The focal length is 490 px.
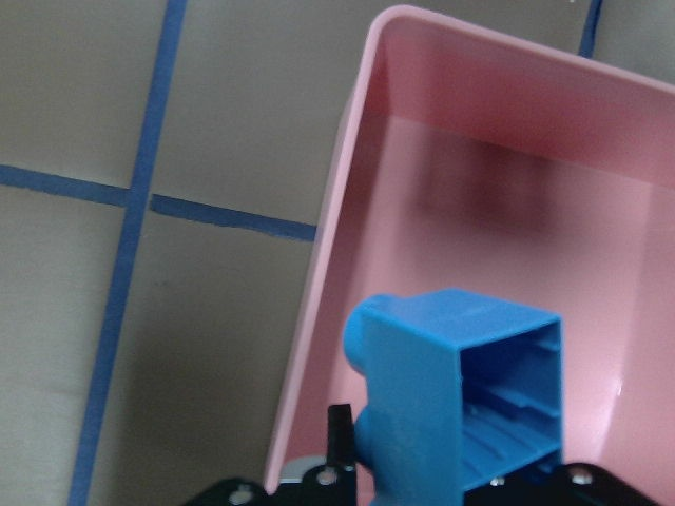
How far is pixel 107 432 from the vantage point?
268 mm

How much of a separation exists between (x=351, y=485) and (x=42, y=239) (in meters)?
0.229

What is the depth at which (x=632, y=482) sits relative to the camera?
0.318 meters

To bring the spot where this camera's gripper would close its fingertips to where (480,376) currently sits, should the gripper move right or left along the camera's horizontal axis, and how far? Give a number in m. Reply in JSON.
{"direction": "right", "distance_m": 0.029}

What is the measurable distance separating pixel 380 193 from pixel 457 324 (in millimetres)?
175

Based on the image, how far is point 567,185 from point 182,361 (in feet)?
0.836

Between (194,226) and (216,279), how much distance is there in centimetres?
3.3

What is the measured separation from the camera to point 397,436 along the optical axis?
4.94 inches

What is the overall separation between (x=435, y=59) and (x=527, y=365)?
143 mm

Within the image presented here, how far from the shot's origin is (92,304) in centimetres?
26.6

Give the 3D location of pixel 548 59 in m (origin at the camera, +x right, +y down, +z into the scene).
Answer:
(0.084, -0.079, 0.197)

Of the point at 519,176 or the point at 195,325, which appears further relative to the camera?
the point at 519,176

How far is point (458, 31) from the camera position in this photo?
19.0cm

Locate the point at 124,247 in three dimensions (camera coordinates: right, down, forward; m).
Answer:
(-0.118, -0.004, 0.268)

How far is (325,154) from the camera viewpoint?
284mm

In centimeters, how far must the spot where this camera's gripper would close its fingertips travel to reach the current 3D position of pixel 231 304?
14.2

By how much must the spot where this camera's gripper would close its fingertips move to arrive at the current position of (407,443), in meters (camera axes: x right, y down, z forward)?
(0.004, -0.011, -0.039)

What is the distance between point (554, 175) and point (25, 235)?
1.005 feet

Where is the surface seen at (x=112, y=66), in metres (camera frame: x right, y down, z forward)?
(-0.124, -0.102, 0.265)

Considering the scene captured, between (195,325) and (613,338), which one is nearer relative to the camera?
(195,325)

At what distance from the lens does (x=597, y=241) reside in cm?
31.1

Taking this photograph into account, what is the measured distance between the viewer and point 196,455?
276 millimetres

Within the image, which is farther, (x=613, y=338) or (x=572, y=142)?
(x=613, y=338)

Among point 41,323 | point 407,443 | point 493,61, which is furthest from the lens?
point 41,323

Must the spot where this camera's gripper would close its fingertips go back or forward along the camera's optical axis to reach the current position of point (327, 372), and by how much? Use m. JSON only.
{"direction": "forward", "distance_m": 0.123}

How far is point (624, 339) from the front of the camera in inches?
12.44

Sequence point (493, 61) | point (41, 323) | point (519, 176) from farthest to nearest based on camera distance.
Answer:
point (519, 176) > point (41, 323) > point (493, 61)
